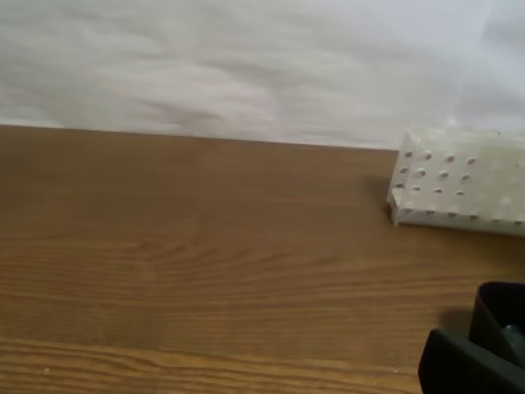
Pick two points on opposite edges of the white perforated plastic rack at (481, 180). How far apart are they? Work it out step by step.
True span ≈ 10.3 cm
Edges: (485, 231), (496, 132)
Span in pixels = √((496 − 485)² + (231 − 132)²) = 100 px
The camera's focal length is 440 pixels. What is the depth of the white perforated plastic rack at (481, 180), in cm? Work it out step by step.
Depth = focal length × true span / span in pixels = 440 × 10.3 / 100 = 45.3 cm
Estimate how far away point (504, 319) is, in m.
0.330
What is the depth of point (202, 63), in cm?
59.0
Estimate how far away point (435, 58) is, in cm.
56.1
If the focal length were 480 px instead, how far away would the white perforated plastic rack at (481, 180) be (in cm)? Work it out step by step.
Depth = focal length × true span / span in pixels = 480 × 10.3 / 100 = 49.4 cm
